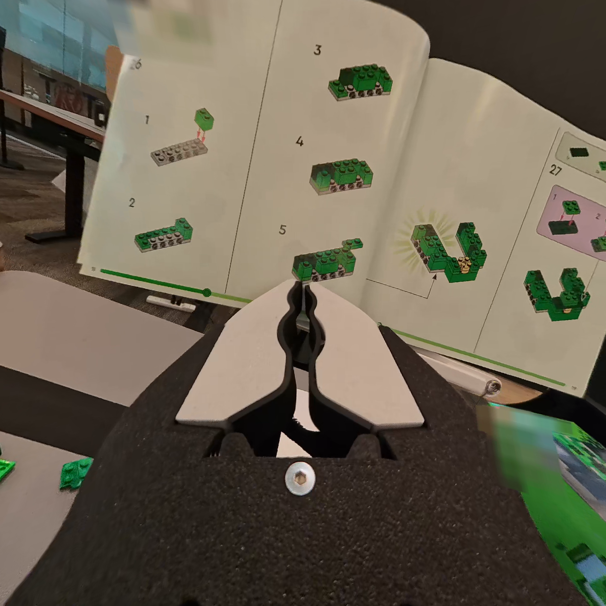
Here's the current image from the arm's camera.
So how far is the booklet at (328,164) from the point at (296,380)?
About 28.2 cm.

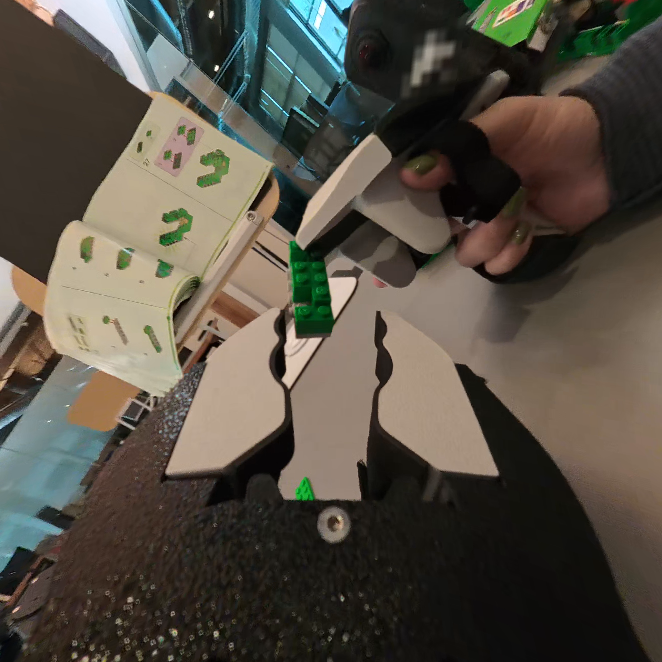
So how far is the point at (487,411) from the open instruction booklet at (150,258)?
About 39.1 cm.

